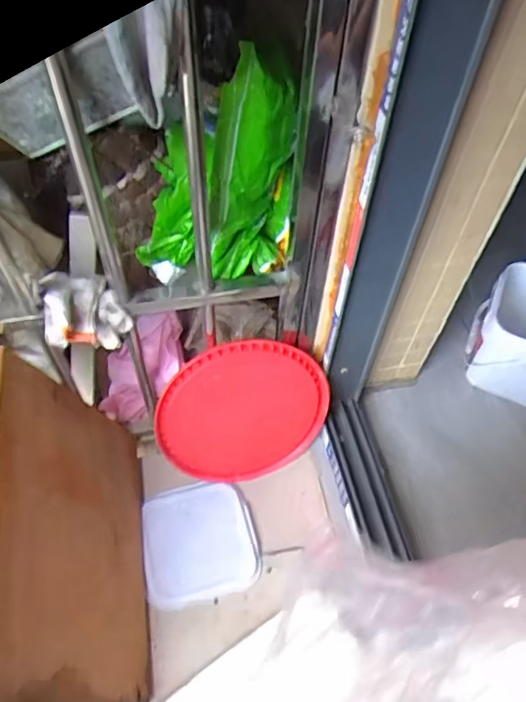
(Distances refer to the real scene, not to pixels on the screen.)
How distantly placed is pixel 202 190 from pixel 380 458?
2.011 ft

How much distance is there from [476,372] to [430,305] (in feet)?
0.739

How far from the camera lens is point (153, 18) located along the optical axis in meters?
0.425

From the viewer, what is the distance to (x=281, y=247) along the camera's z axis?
0.792m

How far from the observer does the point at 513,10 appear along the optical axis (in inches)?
20.67

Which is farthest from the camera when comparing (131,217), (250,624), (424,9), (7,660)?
(250,624)

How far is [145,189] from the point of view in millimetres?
795

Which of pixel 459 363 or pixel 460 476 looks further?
pixel 459 363

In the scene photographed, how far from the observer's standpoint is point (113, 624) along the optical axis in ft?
2.544

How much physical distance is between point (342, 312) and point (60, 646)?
0.588 m

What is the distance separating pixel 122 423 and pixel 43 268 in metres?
0.351

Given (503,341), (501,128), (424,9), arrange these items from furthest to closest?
(503,341)
(501,128)
(424,9)

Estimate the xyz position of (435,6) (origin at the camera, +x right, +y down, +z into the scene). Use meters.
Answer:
(0.153, -0.306, 0.479)

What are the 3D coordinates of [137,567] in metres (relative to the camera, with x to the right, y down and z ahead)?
(-0.204, 0.350, 0.876)

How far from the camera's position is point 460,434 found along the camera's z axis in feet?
3.634

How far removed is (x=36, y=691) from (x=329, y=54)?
72.9cm

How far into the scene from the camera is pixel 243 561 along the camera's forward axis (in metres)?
0.926

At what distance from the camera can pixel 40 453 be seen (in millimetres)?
740

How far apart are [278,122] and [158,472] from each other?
27.54 inches

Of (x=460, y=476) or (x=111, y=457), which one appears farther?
(x=460, y=476)

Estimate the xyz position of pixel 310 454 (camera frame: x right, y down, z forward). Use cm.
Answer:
(8.8, 19.2, 99.8)

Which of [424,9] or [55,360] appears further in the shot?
[55,360]

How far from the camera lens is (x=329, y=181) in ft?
2.109
